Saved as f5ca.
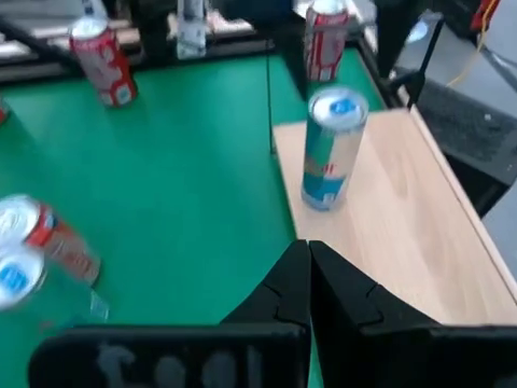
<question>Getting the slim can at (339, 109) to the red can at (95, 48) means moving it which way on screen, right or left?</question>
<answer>left</answer>
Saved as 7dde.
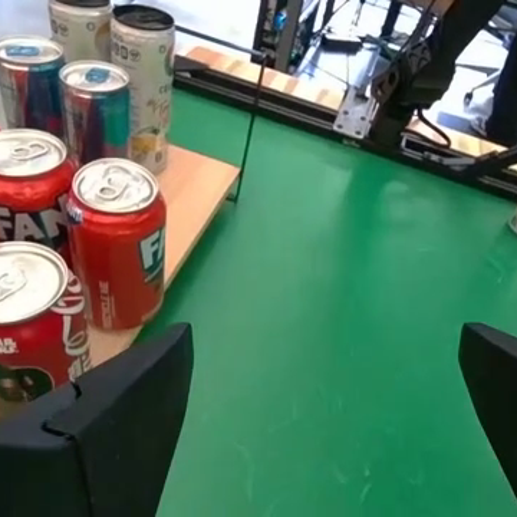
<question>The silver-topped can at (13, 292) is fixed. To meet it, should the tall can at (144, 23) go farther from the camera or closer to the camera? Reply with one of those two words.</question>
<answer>closer</answer>
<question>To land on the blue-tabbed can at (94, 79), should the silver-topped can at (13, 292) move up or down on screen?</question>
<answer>up</answer>
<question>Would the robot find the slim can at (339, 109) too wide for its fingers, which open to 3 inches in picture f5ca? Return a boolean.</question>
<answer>false</answer>
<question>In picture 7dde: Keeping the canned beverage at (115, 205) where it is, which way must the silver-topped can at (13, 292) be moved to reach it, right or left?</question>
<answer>right</answer>
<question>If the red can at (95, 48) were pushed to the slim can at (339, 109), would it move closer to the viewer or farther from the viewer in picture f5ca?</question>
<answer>closer</answer>
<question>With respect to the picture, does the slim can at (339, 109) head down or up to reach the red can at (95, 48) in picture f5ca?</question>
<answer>up</answer>
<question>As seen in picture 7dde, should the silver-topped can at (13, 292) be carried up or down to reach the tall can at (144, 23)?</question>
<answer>up</answer>
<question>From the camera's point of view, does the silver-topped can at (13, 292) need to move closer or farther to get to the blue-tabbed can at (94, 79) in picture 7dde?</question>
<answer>farther</answer>
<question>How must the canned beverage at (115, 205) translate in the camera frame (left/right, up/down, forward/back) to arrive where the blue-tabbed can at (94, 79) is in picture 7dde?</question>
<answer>1.8 inches to the left / 4.3 inches up / 3.0 inches forward</answer>
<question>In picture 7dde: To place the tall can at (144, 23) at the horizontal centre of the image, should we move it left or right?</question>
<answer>right</answer>
